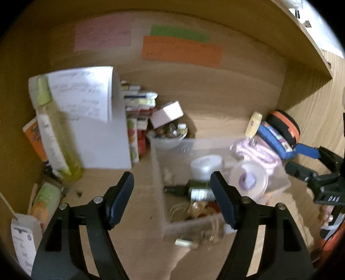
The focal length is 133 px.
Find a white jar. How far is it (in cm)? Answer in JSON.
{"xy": [206, 165], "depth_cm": 23.6}
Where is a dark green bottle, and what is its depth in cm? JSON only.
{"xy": [190, 190], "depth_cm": 20.0}
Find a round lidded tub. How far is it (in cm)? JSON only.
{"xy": [248, 179], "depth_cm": 17.2}
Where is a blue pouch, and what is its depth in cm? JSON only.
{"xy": [273, 138], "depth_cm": 34.1}
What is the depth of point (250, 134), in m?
0.416
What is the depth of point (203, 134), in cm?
42.8
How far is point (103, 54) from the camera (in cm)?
23.3
